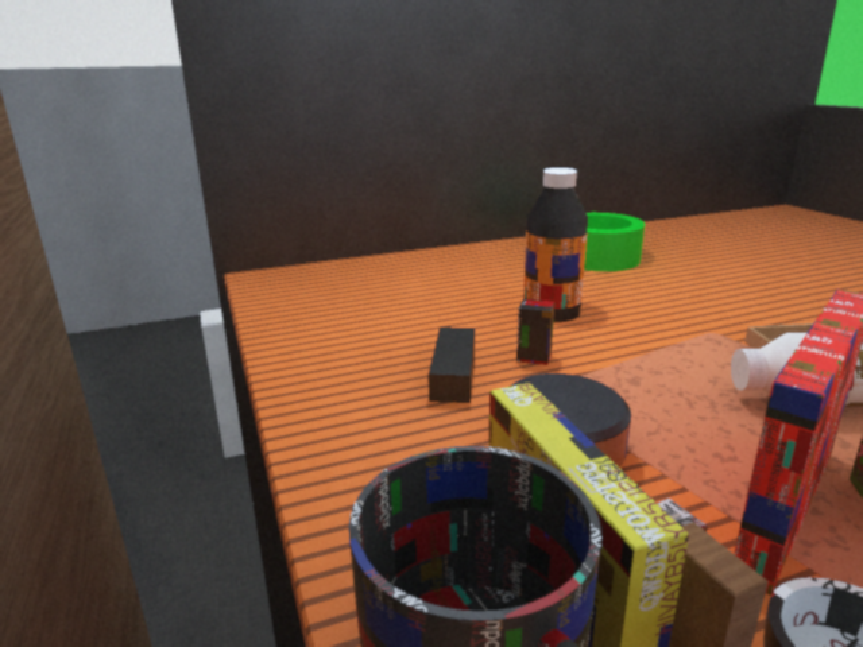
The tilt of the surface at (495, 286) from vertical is 90 degrees.
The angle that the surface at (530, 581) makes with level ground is 88 degrees.
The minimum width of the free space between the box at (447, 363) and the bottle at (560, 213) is 98 mm.
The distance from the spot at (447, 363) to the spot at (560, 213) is 194 mm.
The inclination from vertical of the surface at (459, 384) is 0 degrees.
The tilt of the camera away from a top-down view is 67 degrees.
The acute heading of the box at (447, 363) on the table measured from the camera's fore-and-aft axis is 7 degrees.
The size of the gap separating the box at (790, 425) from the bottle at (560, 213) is 242 mm.
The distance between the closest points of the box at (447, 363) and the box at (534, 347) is 36 mm.
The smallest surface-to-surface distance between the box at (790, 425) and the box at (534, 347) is 189 mm.
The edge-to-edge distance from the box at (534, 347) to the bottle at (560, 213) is 72 mm.
